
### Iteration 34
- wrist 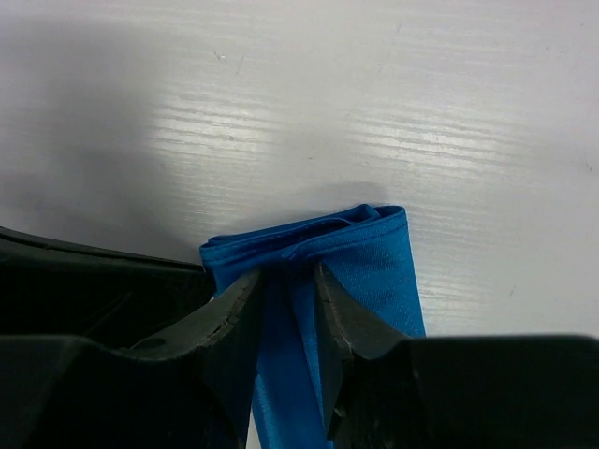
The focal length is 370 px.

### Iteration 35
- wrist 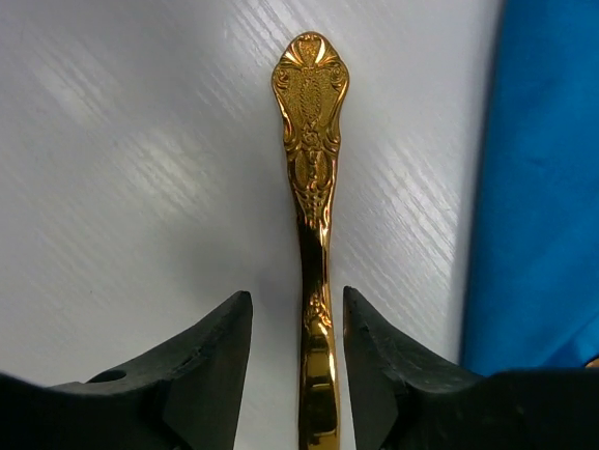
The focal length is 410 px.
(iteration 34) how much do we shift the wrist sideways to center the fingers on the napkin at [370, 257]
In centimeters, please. 3.5 to the right
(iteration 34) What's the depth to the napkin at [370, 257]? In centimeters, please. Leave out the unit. 15.8
